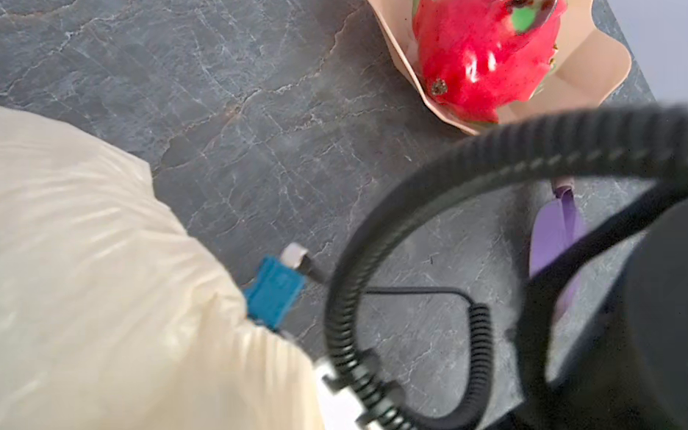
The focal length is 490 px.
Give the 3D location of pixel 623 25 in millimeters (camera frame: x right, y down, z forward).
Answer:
(313, -194, 592)

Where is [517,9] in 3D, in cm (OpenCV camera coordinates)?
(10.6, -11.5, 32.5)

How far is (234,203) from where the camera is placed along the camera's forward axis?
0.312 m

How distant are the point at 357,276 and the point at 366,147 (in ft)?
0.923

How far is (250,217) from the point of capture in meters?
0.313

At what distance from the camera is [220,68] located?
0.338 metres

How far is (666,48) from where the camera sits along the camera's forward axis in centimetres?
56.9

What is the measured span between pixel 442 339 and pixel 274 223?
0.466ft

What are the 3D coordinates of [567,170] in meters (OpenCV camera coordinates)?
(0.030, -0.005, 0.068)

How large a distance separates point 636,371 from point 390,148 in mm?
301

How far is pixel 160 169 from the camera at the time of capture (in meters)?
0.298

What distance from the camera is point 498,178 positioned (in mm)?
72

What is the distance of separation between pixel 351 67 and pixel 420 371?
0.214 meters

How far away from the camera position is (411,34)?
0.395m

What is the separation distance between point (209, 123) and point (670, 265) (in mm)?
278

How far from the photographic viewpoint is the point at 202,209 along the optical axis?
0.990 ft

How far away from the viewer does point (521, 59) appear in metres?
0.342

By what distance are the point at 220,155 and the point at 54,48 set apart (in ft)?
0.344
